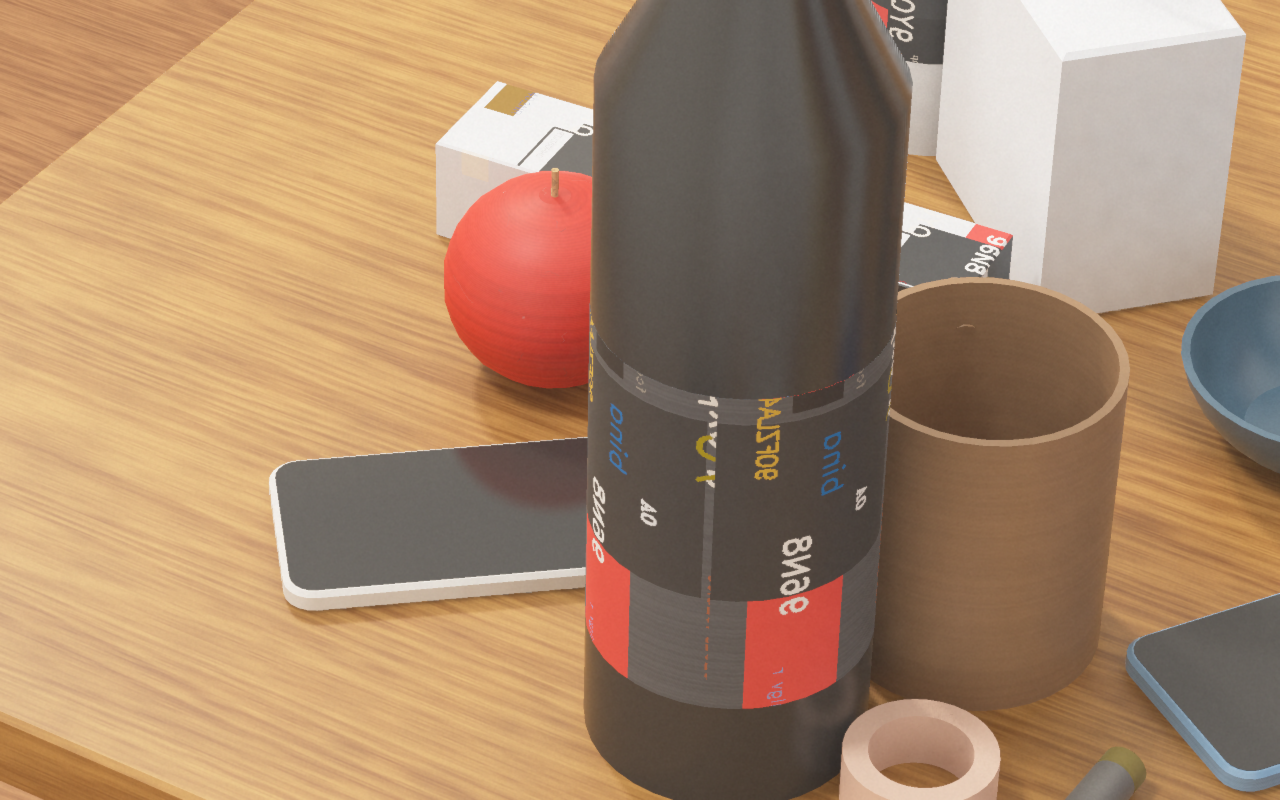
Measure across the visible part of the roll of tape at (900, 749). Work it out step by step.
Physical size ≈ 4.7 cm
Edges: (842, 749), (999, 749)
Size in pixels = 999 - 842 = 157 px
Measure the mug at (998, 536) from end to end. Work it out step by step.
Physical size ≈ 13.3 cm
Edges: (986, 710), (1017, 281)
Size in pixels = sqrt((1017 - 986)^2 + (710 - 281)^2) = 430 px
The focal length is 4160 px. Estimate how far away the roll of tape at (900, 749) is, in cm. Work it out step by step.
Distance = focal length * physical size / size in pixels = 4160 * 4.7 / 157 = 124.5 cm
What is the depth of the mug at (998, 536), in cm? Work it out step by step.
Distance = focal length * physical size / size in pixels = 4160 * 13.3 / 430 = 128.7 cm
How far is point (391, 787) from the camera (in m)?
1.26
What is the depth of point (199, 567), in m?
1.34
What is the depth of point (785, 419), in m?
1.17
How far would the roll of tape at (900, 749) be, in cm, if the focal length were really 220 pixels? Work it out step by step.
Distance = focal length * physical size / size in pixels = 220 * 4.7 / 157 = 6.6 cm
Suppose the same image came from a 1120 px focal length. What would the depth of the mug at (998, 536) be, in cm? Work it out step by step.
Distance = focal length * physical size / size in pixels = 1120 * 13.3 / 430 = 34.6 cm
